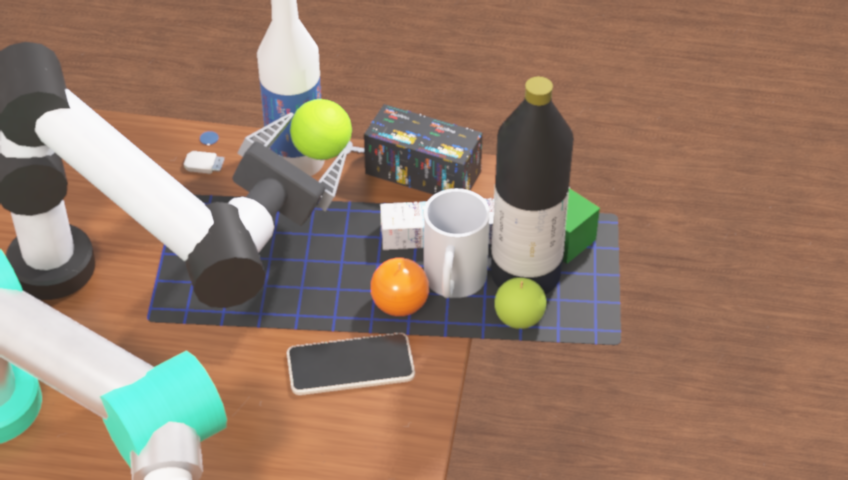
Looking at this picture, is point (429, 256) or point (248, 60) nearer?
point (429, 256)

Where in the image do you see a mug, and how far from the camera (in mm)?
(453,253), 1928 mm

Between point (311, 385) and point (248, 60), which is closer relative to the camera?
point (311, 385)

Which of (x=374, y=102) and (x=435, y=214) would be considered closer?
(x=435, y=214)

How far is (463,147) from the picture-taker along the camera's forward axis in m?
2.082

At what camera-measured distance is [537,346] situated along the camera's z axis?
9.702ft

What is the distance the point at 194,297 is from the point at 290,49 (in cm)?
32.8

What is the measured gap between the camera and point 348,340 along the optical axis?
1.948 m

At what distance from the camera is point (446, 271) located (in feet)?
6.308

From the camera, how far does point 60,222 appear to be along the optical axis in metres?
1.953

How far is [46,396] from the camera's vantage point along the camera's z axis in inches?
74.83

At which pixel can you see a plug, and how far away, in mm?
[203, 162], 2154 mm

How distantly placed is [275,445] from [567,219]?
463mm

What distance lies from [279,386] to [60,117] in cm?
40.2

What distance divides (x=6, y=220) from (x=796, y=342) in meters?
1.513

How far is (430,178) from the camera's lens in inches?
82.89

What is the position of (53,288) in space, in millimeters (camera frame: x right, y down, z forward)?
(-453, 59, 1983)

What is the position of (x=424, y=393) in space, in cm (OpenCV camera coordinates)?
(0.1, 18.0, 190.4)

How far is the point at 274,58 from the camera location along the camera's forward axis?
2.005 m
